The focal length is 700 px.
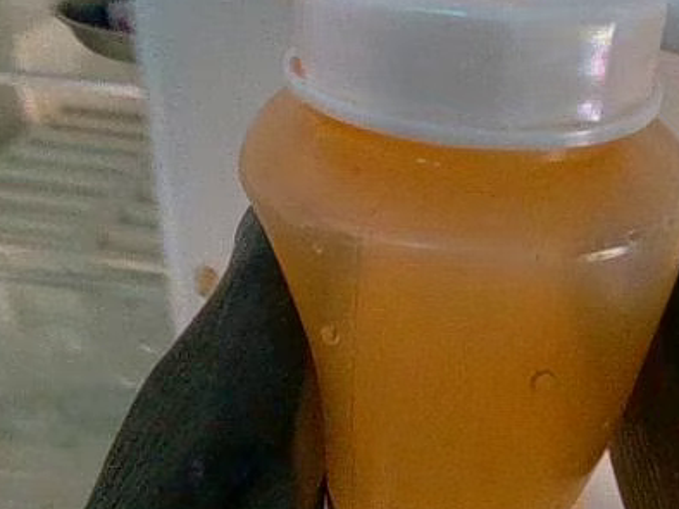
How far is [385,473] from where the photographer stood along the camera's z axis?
70mm

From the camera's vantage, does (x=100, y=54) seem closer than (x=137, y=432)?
No

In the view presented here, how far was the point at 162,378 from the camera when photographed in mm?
63

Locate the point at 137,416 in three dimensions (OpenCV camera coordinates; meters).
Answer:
(-0.017, 0.014, 0.063)

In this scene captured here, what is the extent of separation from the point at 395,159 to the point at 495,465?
0.101 ft

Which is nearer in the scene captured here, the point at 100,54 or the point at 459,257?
the point at 459,257

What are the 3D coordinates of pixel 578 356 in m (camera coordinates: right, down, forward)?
(0.021, 0.009, 0.061)

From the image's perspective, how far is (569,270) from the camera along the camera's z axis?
55 mm

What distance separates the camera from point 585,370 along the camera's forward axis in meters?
0.06

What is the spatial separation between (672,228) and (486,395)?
0.02 metres

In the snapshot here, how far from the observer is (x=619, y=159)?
0.06m

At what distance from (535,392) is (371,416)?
0.01 m

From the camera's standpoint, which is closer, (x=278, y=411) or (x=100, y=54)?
(x=278, y=411)

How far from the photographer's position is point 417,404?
64 millimetres

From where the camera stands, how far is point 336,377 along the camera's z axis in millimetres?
65

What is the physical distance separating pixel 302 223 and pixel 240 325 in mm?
11

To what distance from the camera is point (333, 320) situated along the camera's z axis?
2.45 inches

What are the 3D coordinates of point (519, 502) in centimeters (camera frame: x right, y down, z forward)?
(1.8, 2.5, 7.1)

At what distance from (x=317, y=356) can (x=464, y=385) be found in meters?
0.01

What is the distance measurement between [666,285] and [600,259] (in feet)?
0.03

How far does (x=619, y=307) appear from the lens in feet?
0.20
